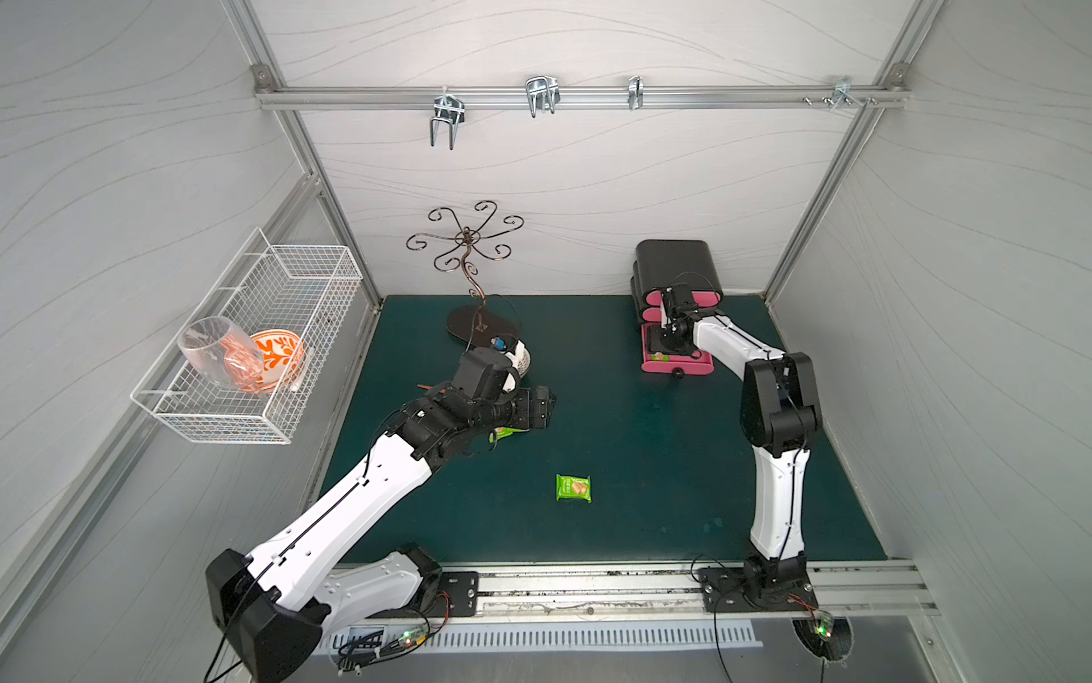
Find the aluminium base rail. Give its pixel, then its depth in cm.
(509, 590), 76.5 cm
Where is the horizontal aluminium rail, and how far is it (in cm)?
(267, 97), 78.8 cm
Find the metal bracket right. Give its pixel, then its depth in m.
(842, 94), 0.784 m
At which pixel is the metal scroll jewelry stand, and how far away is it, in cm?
(466, 324), 114.5 cm
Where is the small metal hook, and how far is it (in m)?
(635, 97), 0.803 m
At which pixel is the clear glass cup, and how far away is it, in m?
(236, 361), 0.567 m
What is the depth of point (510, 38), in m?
0.78
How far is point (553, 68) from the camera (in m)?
0.81
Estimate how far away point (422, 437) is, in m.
0.49
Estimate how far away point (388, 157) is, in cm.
94.7
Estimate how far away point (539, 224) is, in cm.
109.1
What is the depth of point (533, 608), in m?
0.74
